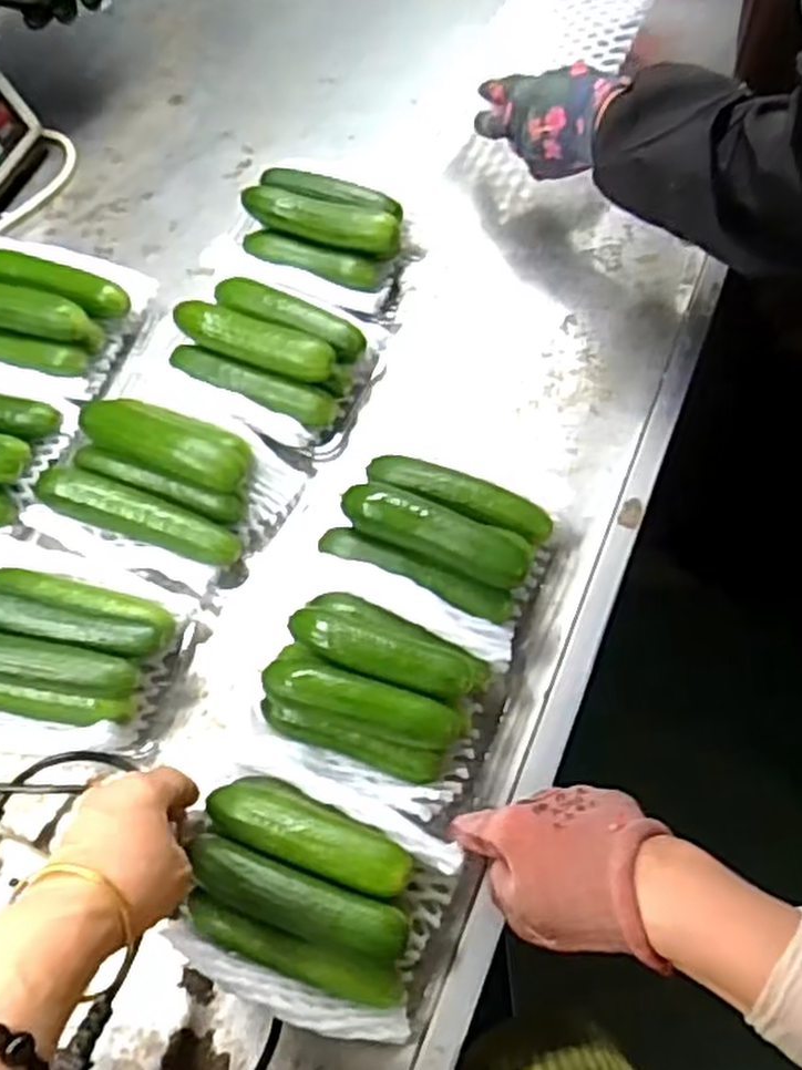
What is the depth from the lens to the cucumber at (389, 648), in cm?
52.2
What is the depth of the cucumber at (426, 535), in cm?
55.1
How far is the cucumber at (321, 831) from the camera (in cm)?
47.9
